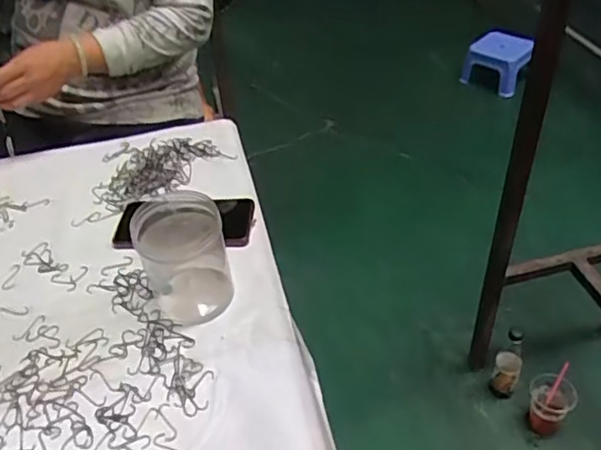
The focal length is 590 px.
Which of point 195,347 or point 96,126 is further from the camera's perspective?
point 96,126

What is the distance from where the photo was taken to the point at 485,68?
8.889ft

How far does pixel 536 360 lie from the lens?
1496mm

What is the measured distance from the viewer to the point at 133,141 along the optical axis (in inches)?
35.24

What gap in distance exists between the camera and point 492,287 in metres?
1.319

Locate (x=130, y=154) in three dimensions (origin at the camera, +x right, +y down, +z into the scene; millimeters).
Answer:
(-248, -102, 866)

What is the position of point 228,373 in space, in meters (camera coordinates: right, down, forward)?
(-0.070, 0.145, 0.581)

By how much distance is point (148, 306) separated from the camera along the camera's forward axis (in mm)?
653

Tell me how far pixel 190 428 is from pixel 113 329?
0.154 m

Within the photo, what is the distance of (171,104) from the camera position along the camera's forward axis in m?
1.045

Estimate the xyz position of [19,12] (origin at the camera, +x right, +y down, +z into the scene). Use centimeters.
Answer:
(-45.8, -34.7, 96.6)

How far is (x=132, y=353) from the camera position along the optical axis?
60.8 centimetres

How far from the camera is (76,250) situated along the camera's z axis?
2.385ft

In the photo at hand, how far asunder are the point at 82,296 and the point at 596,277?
0.991 m

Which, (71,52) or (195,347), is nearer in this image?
(195,347)

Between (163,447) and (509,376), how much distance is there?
1080 millimetres

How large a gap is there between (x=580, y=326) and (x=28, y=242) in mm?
1424

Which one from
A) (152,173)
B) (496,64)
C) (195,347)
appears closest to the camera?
(195,347)

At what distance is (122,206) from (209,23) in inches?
13.18

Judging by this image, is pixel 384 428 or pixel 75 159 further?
pixel 384 428

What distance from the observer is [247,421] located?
54.6 centimetres

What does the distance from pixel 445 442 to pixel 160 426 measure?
38.70 inches

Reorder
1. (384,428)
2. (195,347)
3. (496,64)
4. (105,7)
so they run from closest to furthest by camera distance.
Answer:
1. (195,347)
2. (105,7)
3. (384,428)
4. (496,64)
